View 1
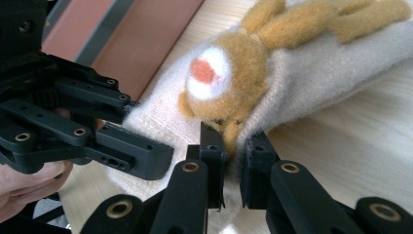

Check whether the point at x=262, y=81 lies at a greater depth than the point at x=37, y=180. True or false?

false

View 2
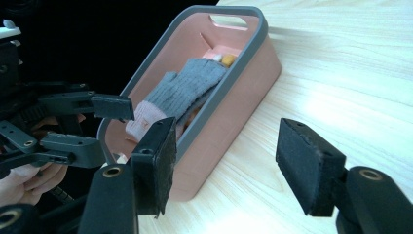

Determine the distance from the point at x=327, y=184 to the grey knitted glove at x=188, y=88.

roughly 23.2 cm

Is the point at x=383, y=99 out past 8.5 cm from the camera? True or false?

true

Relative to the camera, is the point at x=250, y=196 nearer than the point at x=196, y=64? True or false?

true

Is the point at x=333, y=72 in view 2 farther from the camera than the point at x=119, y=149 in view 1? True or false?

true

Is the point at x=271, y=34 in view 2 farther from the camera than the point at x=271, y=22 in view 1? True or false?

true

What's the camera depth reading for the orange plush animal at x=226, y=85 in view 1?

roughly 8.8 cm

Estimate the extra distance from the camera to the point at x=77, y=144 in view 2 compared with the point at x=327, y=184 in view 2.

roughly 8.0 cm

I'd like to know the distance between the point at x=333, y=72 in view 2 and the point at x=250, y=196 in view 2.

roughly 17.7 cm

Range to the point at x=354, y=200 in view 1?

roughly 12.7 cm

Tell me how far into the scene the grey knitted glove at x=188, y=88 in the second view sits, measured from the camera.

roughly 28.5 cm

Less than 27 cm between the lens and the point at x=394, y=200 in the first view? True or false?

true

